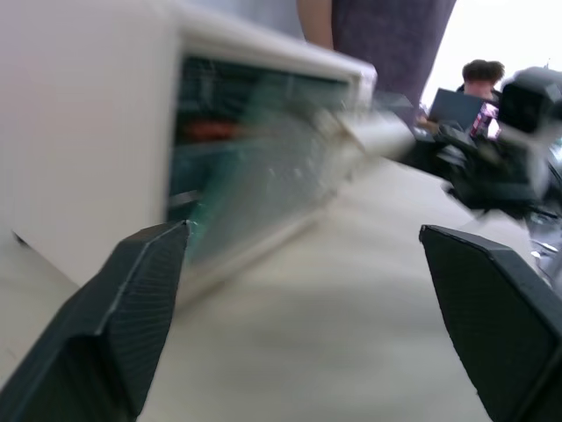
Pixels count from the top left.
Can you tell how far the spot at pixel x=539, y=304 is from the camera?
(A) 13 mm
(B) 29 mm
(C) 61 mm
C
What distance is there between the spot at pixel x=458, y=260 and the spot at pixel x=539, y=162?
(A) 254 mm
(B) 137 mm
A
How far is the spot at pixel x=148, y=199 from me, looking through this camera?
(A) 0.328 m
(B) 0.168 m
B
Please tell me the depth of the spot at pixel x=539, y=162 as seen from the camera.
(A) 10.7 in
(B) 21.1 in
A
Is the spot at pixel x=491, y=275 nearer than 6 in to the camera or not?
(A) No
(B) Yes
B
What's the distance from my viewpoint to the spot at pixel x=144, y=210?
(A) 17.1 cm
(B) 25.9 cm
A
